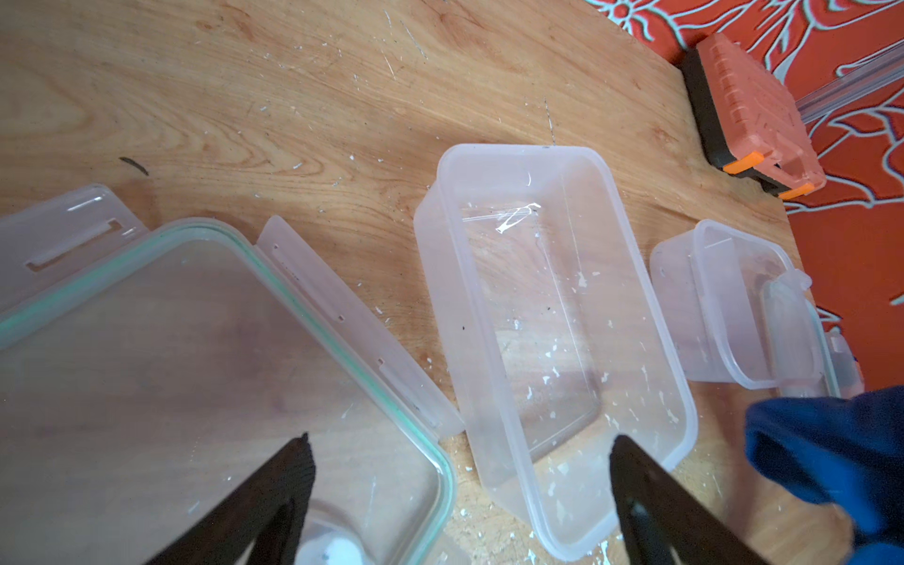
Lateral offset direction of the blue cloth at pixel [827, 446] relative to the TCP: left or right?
Right.

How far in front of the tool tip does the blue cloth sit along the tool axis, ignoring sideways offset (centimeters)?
9.3cm.

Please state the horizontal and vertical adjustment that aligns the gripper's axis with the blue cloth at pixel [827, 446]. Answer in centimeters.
27.6cm to the right, 12.7cm down.

